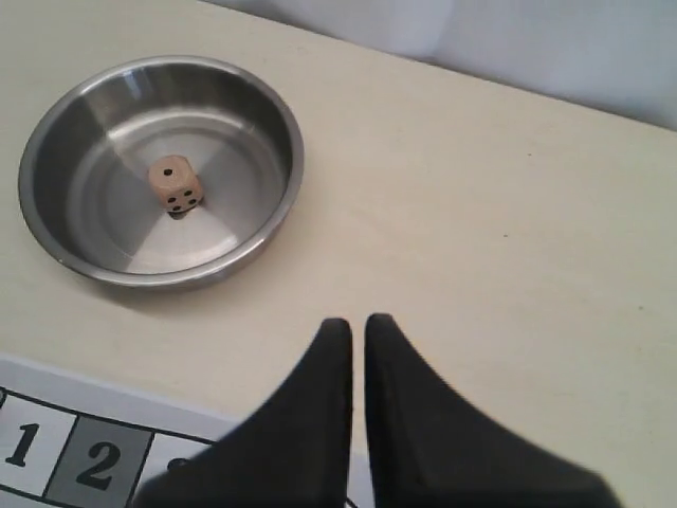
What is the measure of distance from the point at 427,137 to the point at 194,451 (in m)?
0.273

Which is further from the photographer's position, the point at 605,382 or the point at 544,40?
the point at 544,40

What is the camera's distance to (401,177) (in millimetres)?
389

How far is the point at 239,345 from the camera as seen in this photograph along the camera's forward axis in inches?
12.82

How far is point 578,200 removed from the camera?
383 mm

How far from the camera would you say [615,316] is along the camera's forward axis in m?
0.342

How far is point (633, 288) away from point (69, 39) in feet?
1.571

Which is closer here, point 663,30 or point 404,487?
point 404,487

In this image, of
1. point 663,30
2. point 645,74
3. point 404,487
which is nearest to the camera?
point 404,487

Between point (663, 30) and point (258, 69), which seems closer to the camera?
point (663, 30)

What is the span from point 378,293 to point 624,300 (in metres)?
0.163

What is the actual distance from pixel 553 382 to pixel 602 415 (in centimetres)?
3.2

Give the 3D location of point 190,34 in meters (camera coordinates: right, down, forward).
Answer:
(-0.126, -0.172, 0.453)

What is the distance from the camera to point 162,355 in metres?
0.322

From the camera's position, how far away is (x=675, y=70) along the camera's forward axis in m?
0.383

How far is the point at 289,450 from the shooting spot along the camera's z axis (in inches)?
2.52

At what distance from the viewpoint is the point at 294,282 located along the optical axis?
34.7 centimetres

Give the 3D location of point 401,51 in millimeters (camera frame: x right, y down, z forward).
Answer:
(55, -157, 450)

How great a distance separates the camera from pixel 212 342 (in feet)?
1.070

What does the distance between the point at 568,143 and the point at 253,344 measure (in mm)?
283

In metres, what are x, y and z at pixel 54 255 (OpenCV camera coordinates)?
(-0.164, 0.013, 0.305)

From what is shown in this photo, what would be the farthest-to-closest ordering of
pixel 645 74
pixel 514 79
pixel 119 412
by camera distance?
pixel 514 79 → pixel 645 74 → pixel 119 412

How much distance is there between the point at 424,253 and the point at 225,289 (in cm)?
13.7
